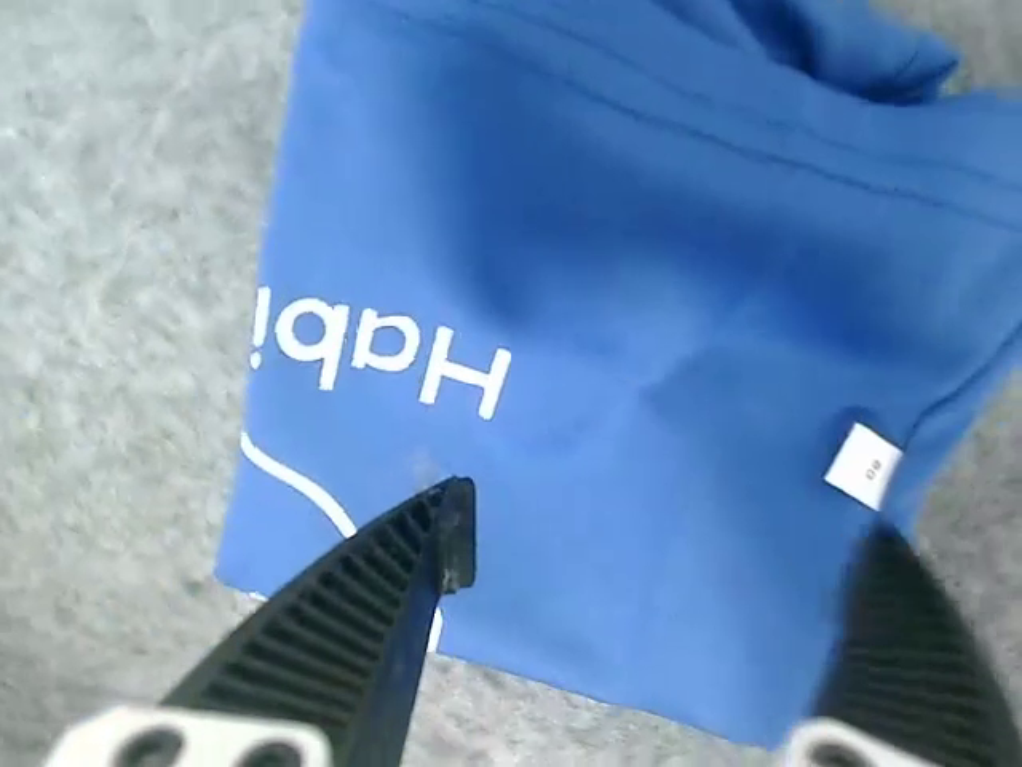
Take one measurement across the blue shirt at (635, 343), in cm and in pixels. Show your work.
Real size ≈ 17.3 cm
Edge pixels: (259, 282), (983, 401)
Apparent size = √((983 - 259)² + (401 - 282)²) = 734 px
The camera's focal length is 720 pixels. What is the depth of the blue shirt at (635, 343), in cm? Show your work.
Depth = focal length × real size / apparent size = 720 × 17.3 / 734 = 17.0 cm
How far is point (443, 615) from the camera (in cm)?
20.1
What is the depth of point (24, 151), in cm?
16.5
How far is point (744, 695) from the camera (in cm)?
20.4
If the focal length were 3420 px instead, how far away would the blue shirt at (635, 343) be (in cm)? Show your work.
Depth = focal length × real size / apparent size = 3420 × 17.3 / 734 = 80.6 cm
